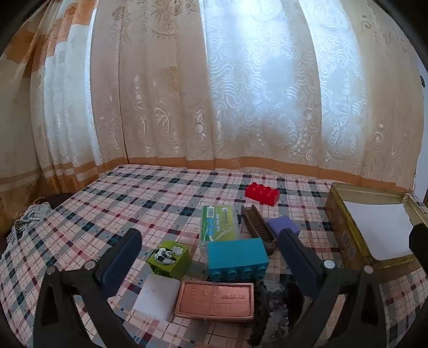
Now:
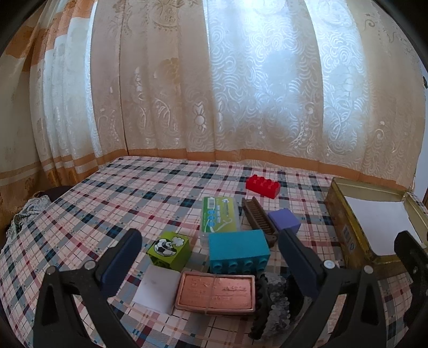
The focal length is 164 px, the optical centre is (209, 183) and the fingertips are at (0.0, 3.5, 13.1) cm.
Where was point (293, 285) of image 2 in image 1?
[292, 292]
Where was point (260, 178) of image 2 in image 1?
[259, 185]
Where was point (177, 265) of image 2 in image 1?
[176, 274]
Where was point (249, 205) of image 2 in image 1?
[248, 213]
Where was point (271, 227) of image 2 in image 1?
[271, 234]
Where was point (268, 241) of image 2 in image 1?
[267, 249]
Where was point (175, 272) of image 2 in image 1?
[175, 280]
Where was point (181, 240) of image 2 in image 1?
[180, 249]
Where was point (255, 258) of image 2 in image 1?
[253, 266]
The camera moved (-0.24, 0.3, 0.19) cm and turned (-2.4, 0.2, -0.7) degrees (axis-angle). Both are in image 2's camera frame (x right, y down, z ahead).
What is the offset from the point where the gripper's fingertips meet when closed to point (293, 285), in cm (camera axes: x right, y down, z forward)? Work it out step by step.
Same point in image 1: (292, 292)
Lens distortion: too large to triangulate
Estimated depth ≈ 10.7 cm
Right of the camera ≈ 7.3 cm
Down from the camera ≈ 8.8 cm
From the fingertips = (right, down, depth) - fingertips = (7.3, 8.8, 10.7) - (0.0, 3.5, 13.1) = (7.3, 5.3, -2.4) cm
Between the fingers? no
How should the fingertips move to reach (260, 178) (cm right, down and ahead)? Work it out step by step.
Same point in image 1: (259, 185)
Lens distortion: small
Corrected for the turn = (259, 185) rotated by (2.4, -0.2, 0.7) degrees = (258, 179)
Shift in x = 258 - 260 = -2 px, too small to triangulate
Estimated depth ≈ 31.2 cm
Right of the camera ≈ 10.1 cm
Down from the camera ≈ -1.0 cm
From the fingertips = (right, down, depth) - fingertips = (10.1, -1.0, 31.2) - (0.0, 3.5, 13.1) = (10.1, -4.5, 18.1) cm
Between the fingers? no
